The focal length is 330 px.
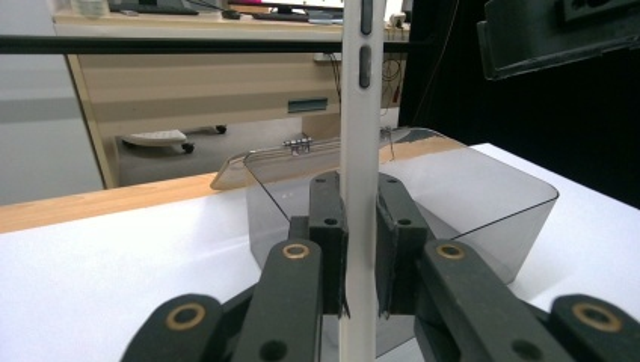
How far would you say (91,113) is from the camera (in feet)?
3.814

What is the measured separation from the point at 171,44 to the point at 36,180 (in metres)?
0.746

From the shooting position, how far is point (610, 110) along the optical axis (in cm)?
92.4

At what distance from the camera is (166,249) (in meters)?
0.316

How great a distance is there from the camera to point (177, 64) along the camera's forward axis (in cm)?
121.7

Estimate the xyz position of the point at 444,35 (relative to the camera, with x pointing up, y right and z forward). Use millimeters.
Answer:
(556, 482, 1246)

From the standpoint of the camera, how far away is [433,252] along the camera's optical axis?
0.235 ft

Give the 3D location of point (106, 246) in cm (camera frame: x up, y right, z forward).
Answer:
(-6.4, -20.4, 31.2)

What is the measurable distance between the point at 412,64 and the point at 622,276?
1198 mm

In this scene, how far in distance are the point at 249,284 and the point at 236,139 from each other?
1846mm

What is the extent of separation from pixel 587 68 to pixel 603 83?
0.061 meters

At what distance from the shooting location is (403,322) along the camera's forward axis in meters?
0.225

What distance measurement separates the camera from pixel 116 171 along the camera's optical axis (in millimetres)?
1473

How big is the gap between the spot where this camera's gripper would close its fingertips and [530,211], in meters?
0.198

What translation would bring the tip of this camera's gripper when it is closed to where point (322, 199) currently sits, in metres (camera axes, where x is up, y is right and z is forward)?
(0.001, -0.010, -0.021)

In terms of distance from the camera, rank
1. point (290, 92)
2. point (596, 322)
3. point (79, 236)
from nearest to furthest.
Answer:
point (596, 322)
point (79, 236)
point (290, 92)

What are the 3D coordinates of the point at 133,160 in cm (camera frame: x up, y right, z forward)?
(10.4, -97.5, 171.2)

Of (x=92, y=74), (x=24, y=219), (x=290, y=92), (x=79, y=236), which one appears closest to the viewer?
(x=79, y=236)

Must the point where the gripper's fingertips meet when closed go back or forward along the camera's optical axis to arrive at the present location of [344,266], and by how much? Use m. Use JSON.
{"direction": "back", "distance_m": 0.032}

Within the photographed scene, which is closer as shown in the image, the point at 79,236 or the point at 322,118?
the point at 79,236

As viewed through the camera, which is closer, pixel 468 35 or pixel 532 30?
pixel 532 30

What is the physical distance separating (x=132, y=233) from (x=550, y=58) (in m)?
0.362

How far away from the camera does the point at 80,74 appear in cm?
109.1

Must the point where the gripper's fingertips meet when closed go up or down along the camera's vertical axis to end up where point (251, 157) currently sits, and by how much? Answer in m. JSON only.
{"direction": "up", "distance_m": 0.027}

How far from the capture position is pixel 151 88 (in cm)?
122.2

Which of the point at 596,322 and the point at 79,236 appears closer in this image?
the point at 596,322

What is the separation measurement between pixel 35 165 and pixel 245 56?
2.777 feet
